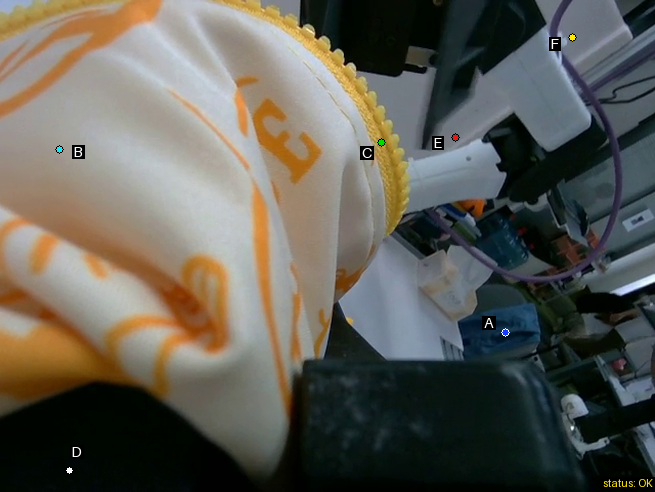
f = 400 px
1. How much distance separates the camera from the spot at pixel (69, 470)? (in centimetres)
2.9
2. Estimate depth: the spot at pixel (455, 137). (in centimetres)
77.3
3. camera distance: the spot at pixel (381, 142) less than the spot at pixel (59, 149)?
No
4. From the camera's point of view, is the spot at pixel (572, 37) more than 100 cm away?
No
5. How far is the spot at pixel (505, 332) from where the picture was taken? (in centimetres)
151.8
